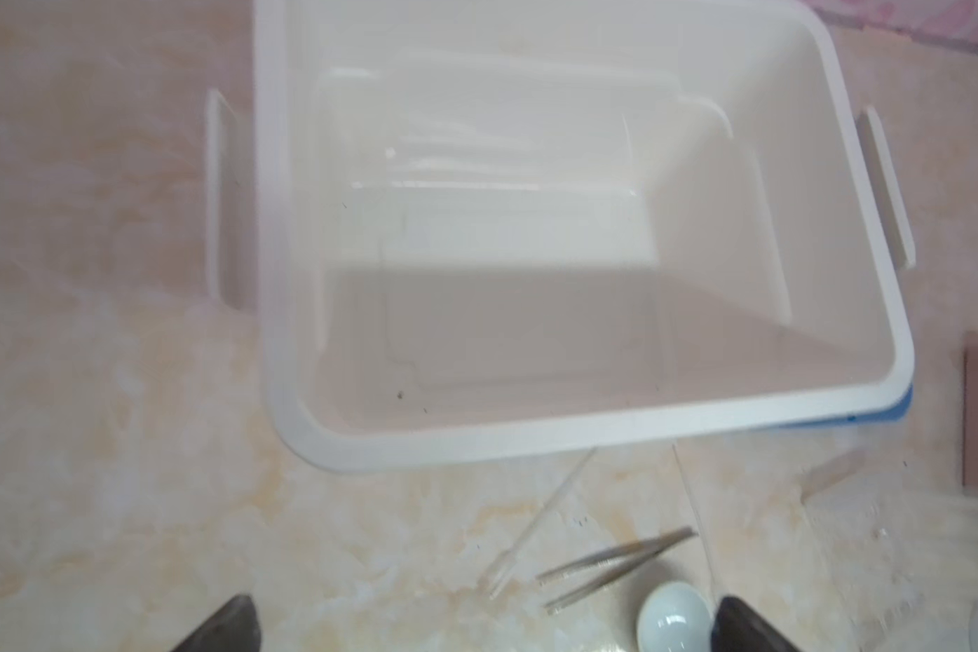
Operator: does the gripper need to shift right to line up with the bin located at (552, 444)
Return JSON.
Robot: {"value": true}
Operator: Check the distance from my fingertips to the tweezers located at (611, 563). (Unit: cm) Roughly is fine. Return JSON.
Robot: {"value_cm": 31}
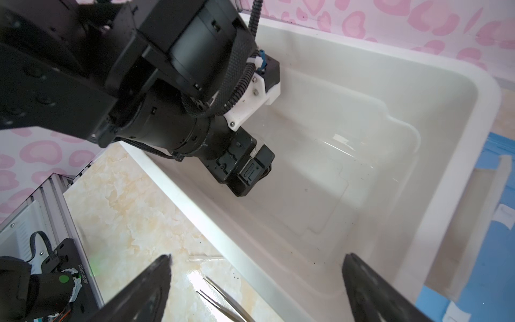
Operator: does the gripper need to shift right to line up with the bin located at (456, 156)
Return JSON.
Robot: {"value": true}
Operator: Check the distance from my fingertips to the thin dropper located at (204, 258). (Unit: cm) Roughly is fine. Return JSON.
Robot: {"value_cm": 26}
